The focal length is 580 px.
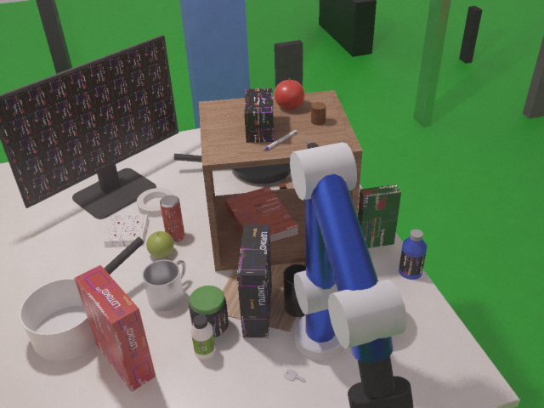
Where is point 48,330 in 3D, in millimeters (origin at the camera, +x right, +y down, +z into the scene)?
(-530, 300, 1367)

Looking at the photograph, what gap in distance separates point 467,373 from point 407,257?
311mm

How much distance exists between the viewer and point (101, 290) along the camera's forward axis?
1.166 meters

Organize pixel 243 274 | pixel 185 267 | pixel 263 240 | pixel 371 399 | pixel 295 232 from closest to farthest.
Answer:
pixel 371 399, pixel 243 274, pixel 263 240, pixel 185 267, pixel 295 232

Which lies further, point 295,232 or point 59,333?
point 295,232

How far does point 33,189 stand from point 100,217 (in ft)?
0.675

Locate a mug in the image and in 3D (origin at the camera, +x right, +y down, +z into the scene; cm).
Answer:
[166, 292], at (-25.3, 21.2, 137.3)

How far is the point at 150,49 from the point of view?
1663 mm

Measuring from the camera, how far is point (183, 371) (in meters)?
1.269

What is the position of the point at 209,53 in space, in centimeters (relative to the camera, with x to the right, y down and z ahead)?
(-29.9, -72.3, 275.6)

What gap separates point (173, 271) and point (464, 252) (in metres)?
1.457

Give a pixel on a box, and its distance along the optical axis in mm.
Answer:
(116, 326), 1108 mm

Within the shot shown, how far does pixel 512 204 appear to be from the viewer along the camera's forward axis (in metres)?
2.686

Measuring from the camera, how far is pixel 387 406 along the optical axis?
37.66 inches

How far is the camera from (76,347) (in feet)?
4.233

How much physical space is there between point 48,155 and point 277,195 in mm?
658

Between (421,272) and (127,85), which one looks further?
(127,85)

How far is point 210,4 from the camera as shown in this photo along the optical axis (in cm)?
262.1

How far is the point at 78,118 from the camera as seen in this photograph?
5.201ft
